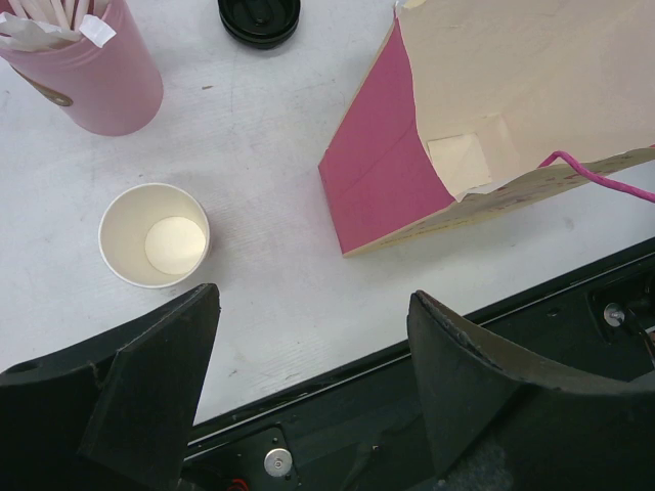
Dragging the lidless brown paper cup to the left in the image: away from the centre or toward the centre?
away from the centre
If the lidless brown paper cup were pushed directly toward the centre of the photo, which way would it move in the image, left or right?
right
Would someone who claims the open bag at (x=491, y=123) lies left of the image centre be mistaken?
yes
